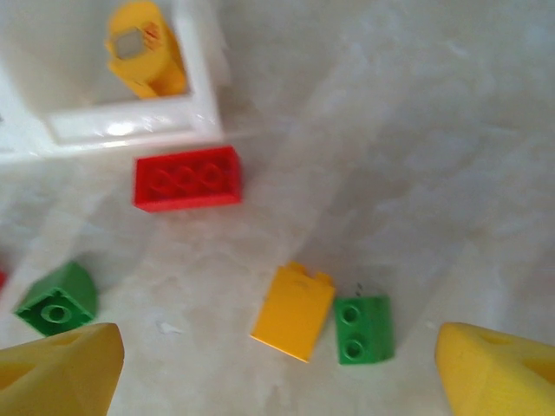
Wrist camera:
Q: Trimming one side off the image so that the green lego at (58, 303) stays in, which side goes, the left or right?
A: right
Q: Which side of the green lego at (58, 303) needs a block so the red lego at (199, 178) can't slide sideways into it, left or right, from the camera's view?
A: right
